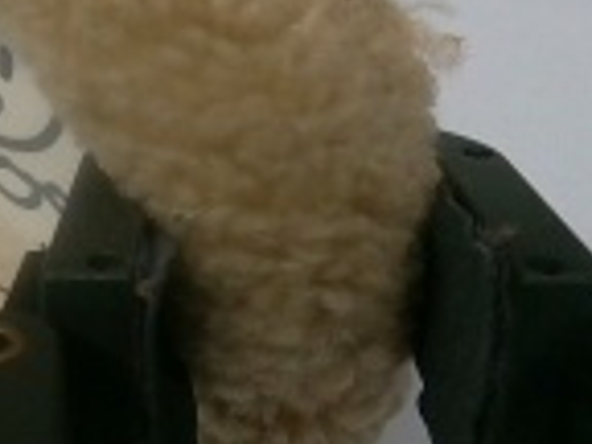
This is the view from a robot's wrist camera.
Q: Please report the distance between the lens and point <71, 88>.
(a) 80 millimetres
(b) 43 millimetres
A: a
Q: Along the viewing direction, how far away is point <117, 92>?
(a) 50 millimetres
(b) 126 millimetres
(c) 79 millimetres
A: c
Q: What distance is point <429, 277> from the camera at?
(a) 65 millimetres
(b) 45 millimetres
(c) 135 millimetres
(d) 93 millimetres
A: d
